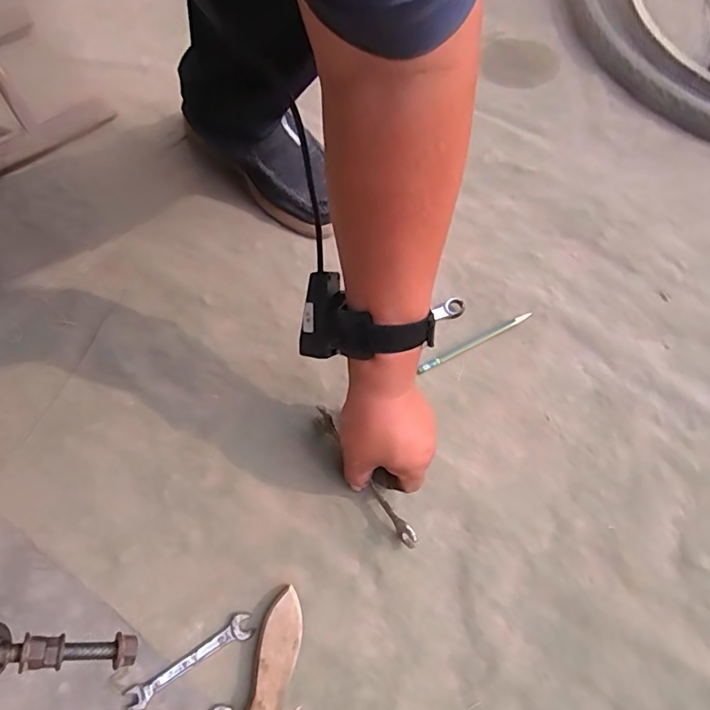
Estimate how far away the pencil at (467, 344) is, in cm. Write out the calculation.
Edge pixels: (417, 371), (531, 314)
Real span across the view ≈ 14.4 cm
Apparent span = √((531 - 417)² + (371 - 314)²) = 127 px
Focal length ≈ 500 px
Distance = focal length × real span / apparent span = 500 × 14.4 / 127 = 56.7 cm
